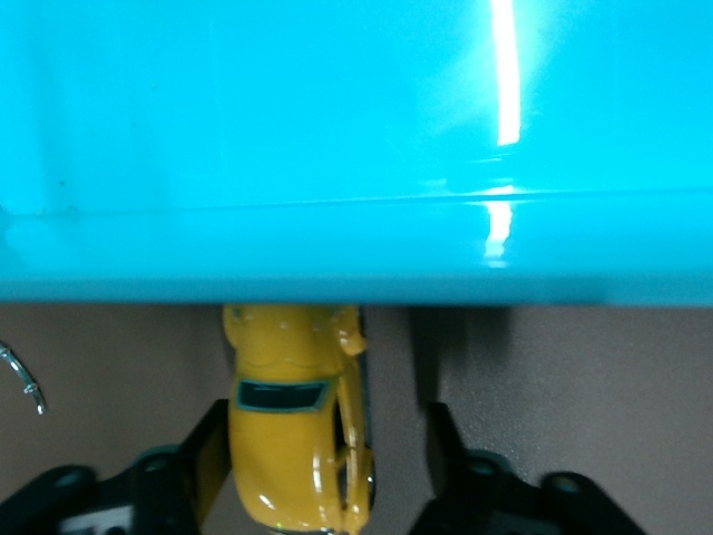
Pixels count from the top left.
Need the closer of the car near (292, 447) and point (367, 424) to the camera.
car near (292, 447)
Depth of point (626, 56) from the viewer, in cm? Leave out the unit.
13.4
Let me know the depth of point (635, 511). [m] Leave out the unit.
0.160
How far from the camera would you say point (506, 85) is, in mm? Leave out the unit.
141
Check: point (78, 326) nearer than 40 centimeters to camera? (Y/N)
Y
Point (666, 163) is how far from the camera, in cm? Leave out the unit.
13.8
